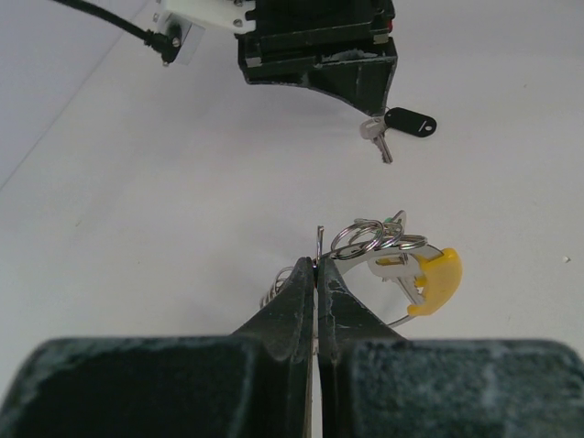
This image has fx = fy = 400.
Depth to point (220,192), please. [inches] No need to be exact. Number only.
16
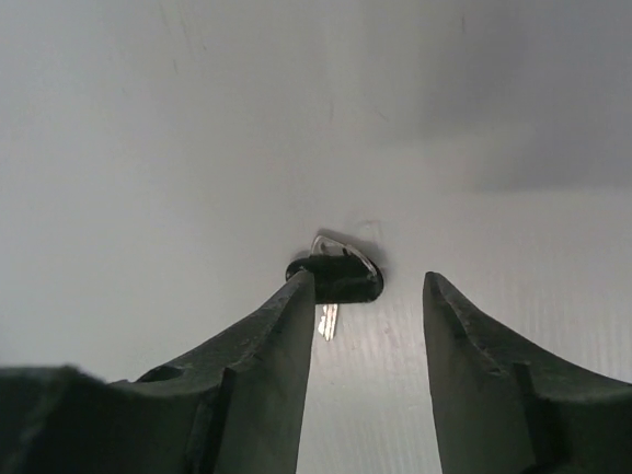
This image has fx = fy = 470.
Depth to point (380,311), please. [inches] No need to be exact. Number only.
8
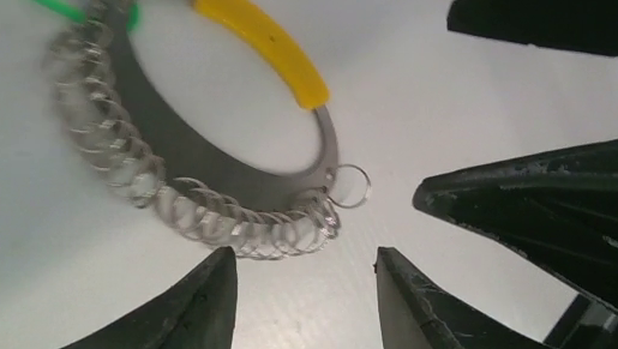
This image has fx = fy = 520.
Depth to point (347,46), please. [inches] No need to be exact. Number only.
11
